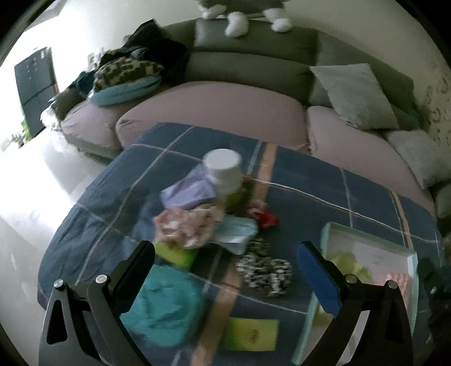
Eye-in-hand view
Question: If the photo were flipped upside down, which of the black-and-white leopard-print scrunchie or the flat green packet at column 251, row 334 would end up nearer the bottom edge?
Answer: The black-and-white leopard-print scrunchie

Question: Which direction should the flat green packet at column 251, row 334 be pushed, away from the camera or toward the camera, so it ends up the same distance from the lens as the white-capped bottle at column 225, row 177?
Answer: Away from the camera

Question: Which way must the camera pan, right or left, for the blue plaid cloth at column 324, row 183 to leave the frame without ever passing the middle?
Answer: Left

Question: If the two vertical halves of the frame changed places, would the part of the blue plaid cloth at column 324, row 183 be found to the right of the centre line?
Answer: No

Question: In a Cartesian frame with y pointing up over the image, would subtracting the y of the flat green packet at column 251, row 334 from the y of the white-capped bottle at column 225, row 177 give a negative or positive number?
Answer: Positive

